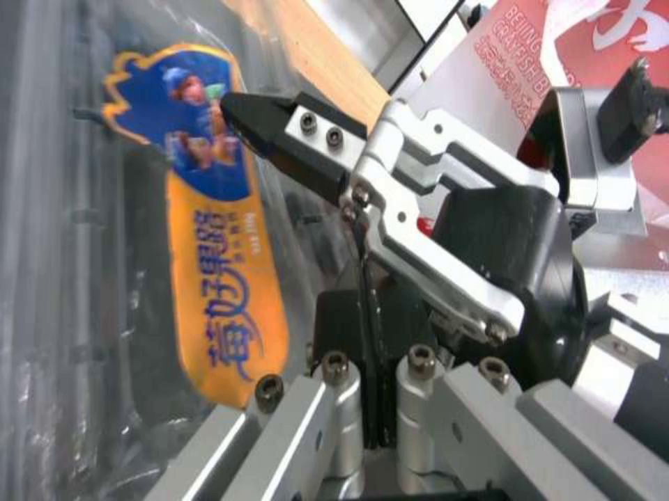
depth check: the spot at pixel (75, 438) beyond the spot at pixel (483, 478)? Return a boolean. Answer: true
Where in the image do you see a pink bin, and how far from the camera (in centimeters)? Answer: no pink bin visible
